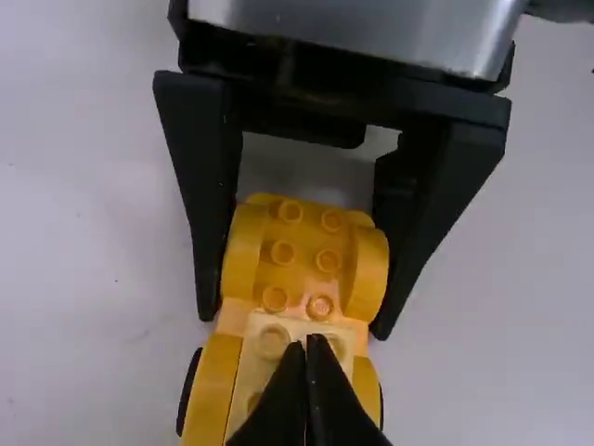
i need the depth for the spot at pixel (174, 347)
131 mm or so.
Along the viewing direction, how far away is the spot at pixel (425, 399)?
It's 139 mm away.
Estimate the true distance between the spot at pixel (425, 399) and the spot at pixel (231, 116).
It comes to 125 mm.
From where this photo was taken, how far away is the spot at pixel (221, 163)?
I'd say 104 mm.
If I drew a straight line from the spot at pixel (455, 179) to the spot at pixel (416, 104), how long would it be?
Looks like 25 mm.
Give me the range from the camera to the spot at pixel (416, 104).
101 mm.
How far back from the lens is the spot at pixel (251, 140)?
Somewhere near 169 mm.
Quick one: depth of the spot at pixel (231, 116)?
The camera is 112 mm from the spot at pixel (231, 116).
